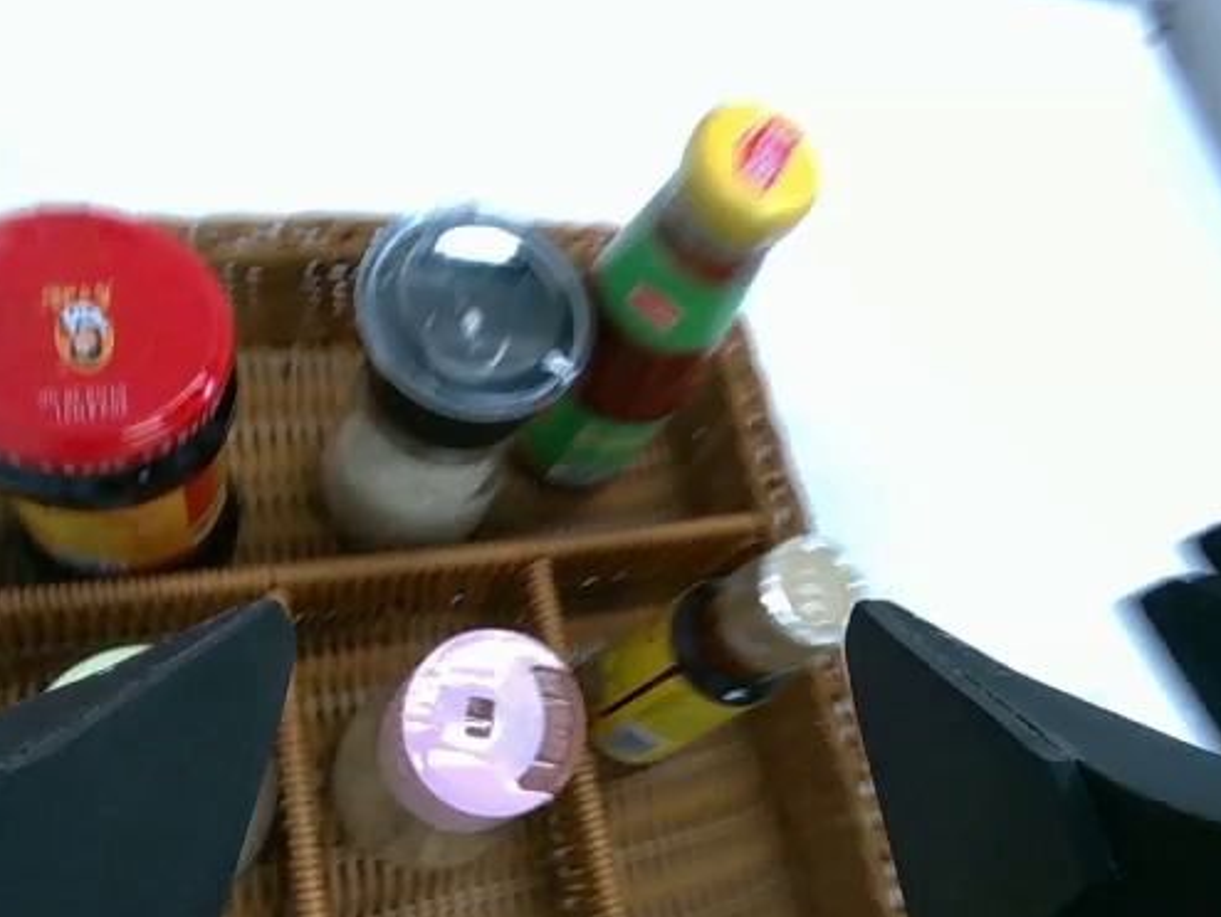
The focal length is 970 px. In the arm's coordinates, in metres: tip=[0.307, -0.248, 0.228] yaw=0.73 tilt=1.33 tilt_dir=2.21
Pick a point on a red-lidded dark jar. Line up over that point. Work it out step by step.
Red-lidded dark jar: pixel (65, 329)
Where the gripper would land: (388, 797)
Offset right in the image: about -0.095 m
Offset up in the image: about 0.080 m
Image right, in the arm's axes = (cos(yaw), sin(yaw)) = (cos(0.73), sin(0.73)) = (0.745, 0.667)
Image up, in the arm's axes = (-sin(yaw), cos(yaw)) = (-0.667, 0.745)
Move = offset right * image right + offset up * image up = -0.095 * (0.745, 0.667) + 0.080 * (-0.667, 0.745) = (-0.124, -0.004) m
Target = tip + move = (0.307, -0.248) + (-0.124, -0.004) = (0.183, -0.252) m
Distance to move = sqrt((-0.124)^2 + (-0.004)^2) = 0.124 m
Lined up to begin with (within 0.02 m)? 0.124 >= 0.02, so no
